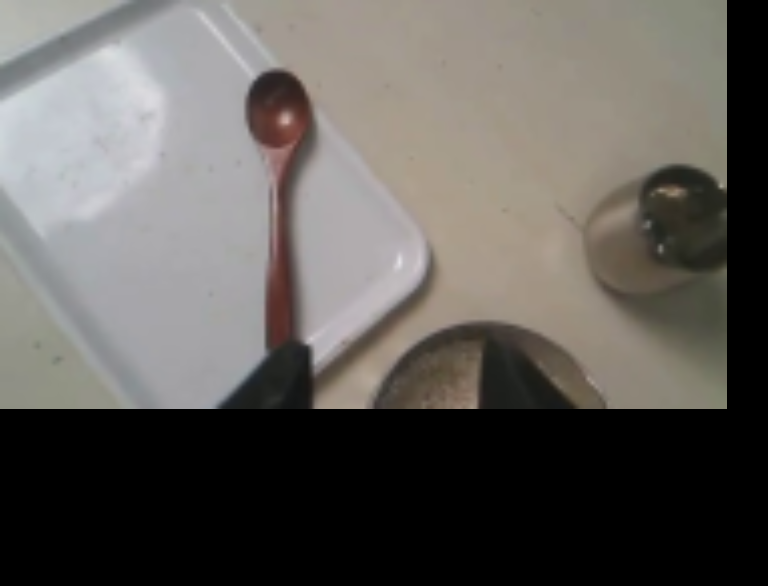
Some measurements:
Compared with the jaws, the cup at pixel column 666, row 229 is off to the right.
